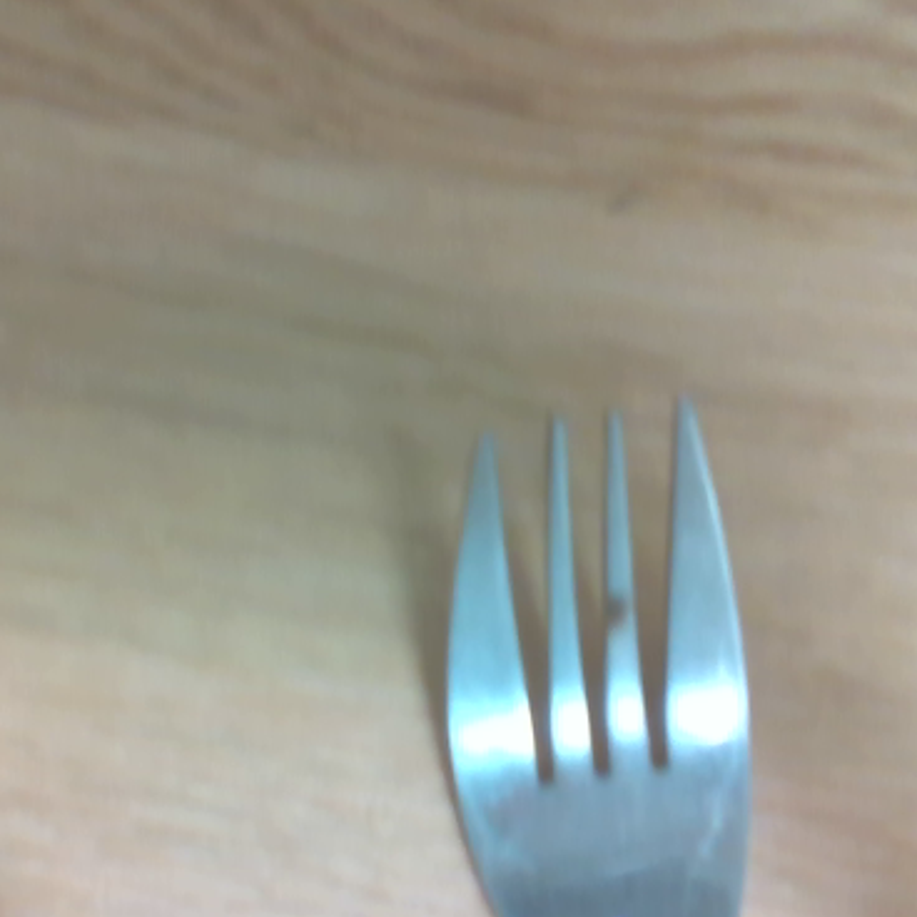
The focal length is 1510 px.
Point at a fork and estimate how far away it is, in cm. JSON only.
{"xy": [606, 863], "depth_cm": 14.2}
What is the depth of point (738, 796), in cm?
14.3
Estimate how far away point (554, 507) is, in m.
0.145
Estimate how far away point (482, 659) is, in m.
0.143
